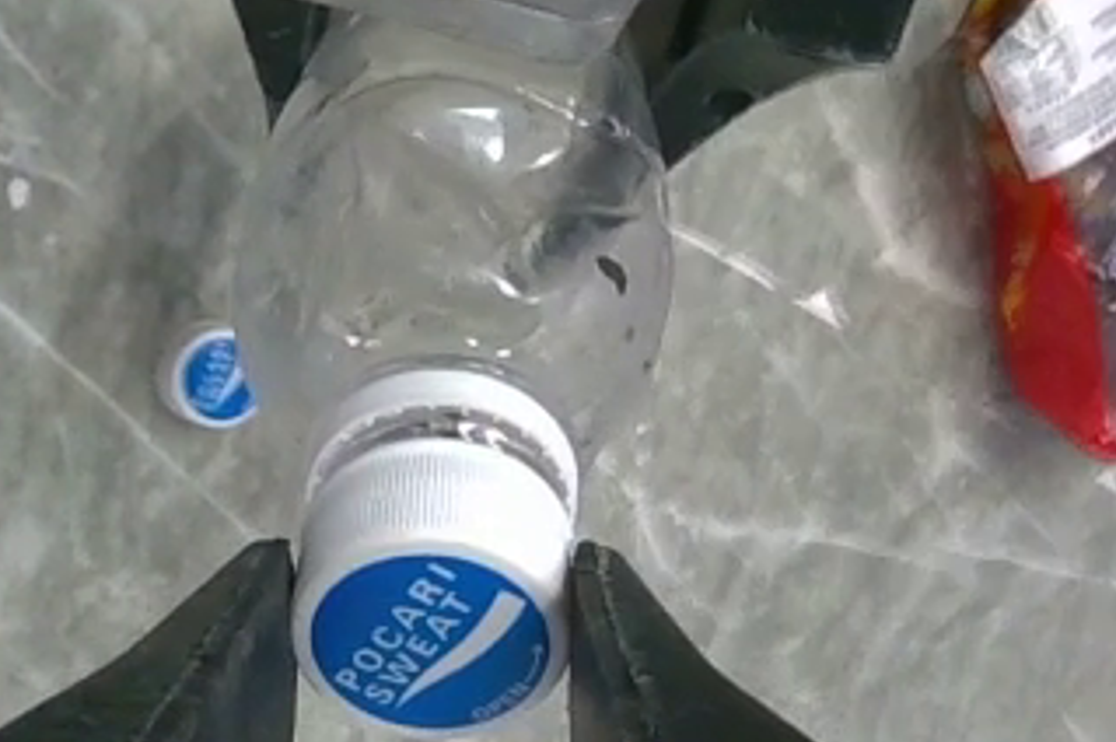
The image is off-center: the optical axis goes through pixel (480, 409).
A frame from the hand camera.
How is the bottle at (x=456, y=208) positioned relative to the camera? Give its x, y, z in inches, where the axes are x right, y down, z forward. (-0.1, -0.9, 6.5)
